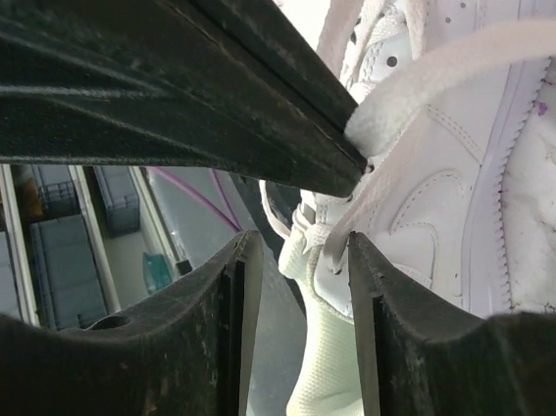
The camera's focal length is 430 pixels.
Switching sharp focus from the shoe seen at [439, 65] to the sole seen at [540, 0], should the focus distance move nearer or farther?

Farther

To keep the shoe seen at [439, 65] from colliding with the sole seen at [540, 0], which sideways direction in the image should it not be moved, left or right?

Right

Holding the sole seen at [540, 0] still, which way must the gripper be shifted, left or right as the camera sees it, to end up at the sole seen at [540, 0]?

Right

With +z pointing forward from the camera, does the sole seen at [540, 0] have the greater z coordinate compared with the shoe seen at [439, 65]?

Yes

